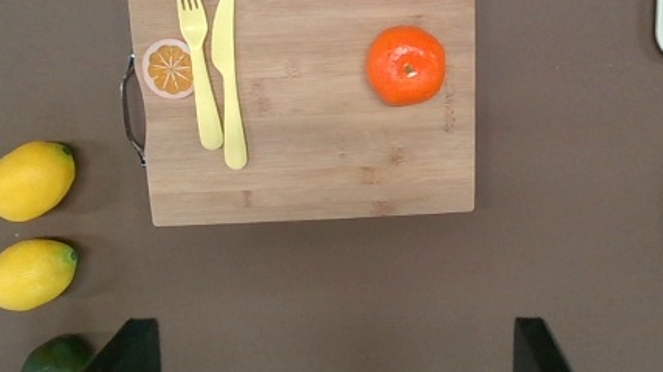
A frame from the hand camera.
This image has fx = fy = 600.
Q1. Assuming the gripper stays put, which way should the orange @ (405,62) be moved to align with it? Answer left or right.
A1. left

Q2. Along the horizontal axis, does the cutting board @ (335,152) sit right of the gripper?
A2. No

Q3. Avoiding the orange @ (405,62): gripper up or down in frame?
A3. down

